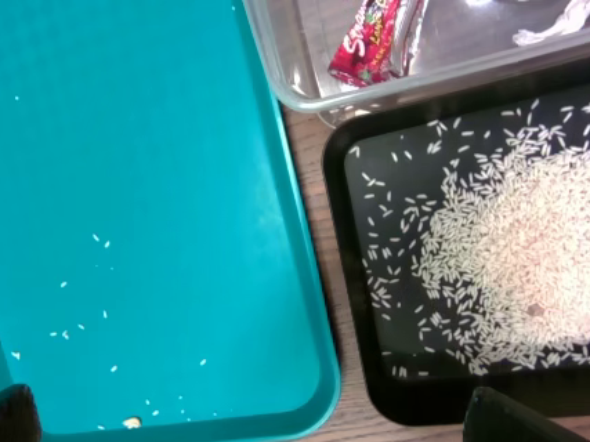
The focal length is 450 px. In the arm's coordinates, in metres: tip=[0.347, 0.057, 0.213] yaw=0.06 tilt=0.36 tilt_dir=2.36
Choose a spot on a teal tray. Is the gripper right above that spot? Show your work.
Teal tray: pixel (91, 112)
Going straight down, the gripper lands at: (327, 248)
Offset right in the picture ≈ -0.176 m
Offset up in the picture ≈ 0.094 m
Picture right, in the arm's axes = (cos(yaw), sin(yaw)) = (cos(0.06), sin(0.06)) = (0.998, 0.060)
Picture up, in the arm's axes = (-sin(yaw), cos(yaw)) = (-0.060, 0.998)
Move = offset right × picture right + offset up × picture up = -0.176 × (0.998, 0.060) + 0.094 × (-0.060, 0.998) = (-0.181, 0.083) m
Target = tip + move = (0.347, 0.057) + (-0.181, 0.083) = (0.166, 0.140) m
Distance to move = √((-0.181)² + 0.083²) = 0.199 m
Lined up (within 0.02 m)? 0.199 ≥ 0.02, so no
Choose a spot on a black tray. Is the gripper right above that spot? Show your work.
Black tray: pixel (571, 388)
Going straight down, the gripper lands at: (327, 248)
Offset right in the picture ≈ 0.150 m
Offset up in the picture ≈ -0.078 m
Picture right, in the arm's axes = (cos(yaw), sin(yaw)) = (cos(0.06), sin(0.06)) = (0.998, 0.060)
Picture up, in the arm's axes = (-sin(yaw), cos(yaw)) = (-0.060, 0.998)
Move = offset right × picture right + offset up × picture up = 0.150 × (0.998, 0.060) + (-0.078) × (-0.060, 0.998) = (0.154, -0.069) m
Target = tip + move = (0.347, 0.057) + (0.154, -0.069) = (0.501, -0.012) m
Distance to move = √(0.154² + (-0.069)²) = 0.169 m
Lined up (within 0.02 m)? 0.169 ≥ 0.02, so no
